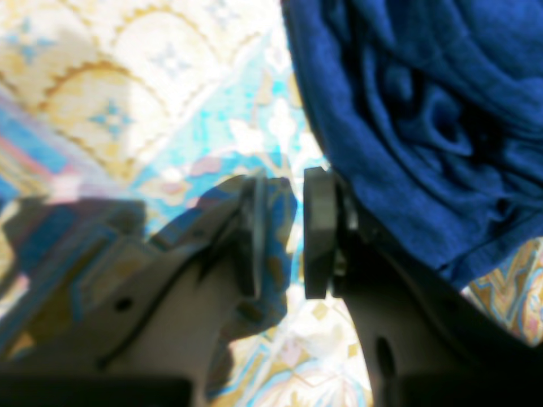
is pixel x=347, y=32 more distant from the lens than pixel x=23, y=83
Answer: yes
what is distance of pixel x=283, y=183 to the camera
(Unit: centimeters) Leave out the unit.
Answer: 13
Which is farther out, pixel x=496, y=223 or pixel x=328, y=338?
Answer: pixel x=496, y=223
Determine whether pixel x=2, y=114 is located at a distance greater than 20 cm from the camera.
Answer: no
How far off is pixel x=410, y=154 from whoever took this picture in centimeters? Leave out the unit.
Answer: 13
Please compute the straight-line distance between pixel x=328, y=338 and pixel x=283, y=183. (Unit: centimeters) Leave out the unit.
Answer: 8
